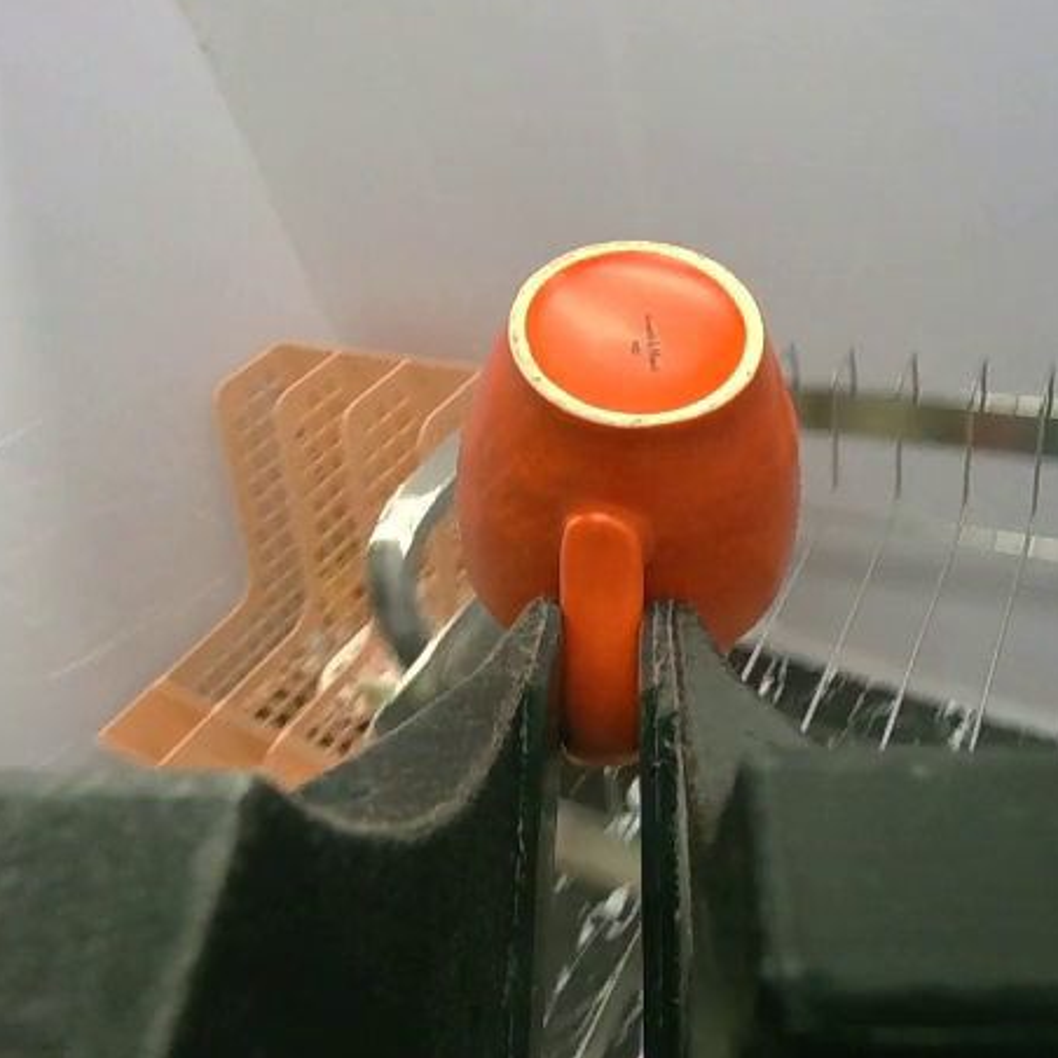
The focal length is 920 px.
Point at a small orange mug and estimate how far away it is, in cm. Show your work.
Location: (630, 450)
Edge pixels: (628, 242), (628, 759)
Size in pixels = 759 − 242 = 517 px
Real size ≈ 7.8 cm
Distance = focal length × real size ÷ size in pixels = 920 × 7.8 ÷ 517 = 13.9 cm
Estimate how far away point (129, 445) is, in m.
0.753
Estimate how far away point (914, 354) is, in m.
0.591
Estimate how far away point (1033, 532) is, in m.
0.617
